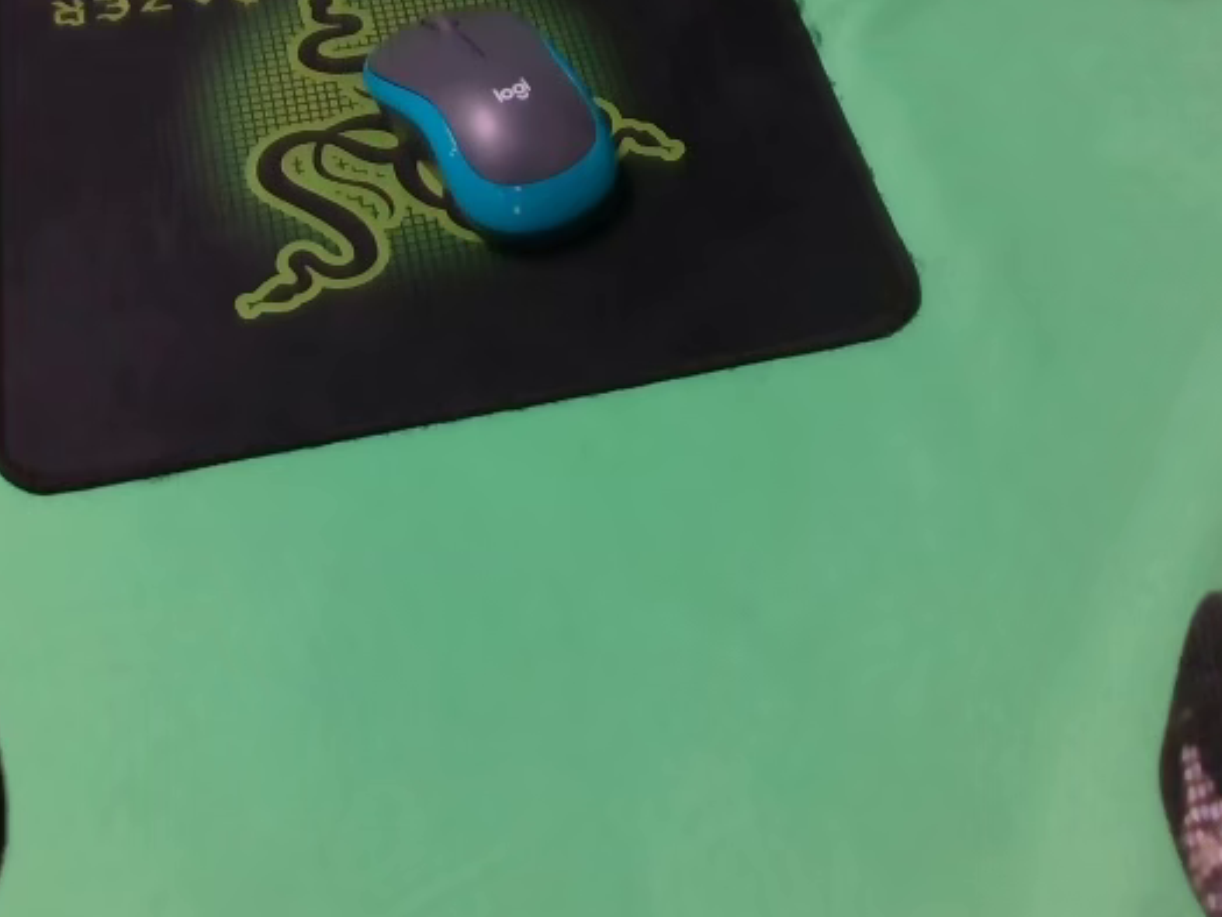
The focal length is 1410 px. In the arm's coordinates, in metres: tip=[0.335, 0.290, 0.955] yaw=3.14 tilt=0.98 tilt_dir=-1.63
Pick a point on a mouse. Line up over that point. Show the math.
Mouse: at (494, 122)
Spot straight below the gripper: below the image
Offset right in the image ~ 0.007 m
Offset up in the image ~ 0.247 m
Image right, in the arm's axes = (cos(yaw), sin(yaw)) = (cos(3.14), sin(3.14)) = (-1.000, 0.002)
Image up, in the arm's axes = (-sin(yaw), cos(yaw)) = (-0.002, -1.000)
Move = offset right * image right + offset up * image up = 0.007 * (-1.000, 0.002) + 0.247 * (-0.002, -1.000) = (-0.007, -0.247) m
Goal = tip + move = (0.335, 0.290) + (-0.007, -0.247) = (0.328, 0.043) m
Distance to move = sqrt((-0.007)**2 + (-0.247)**2) = 0.247 m
Lined up to begin with (within 0.02 m)? 0.247 >= 0.02, so no
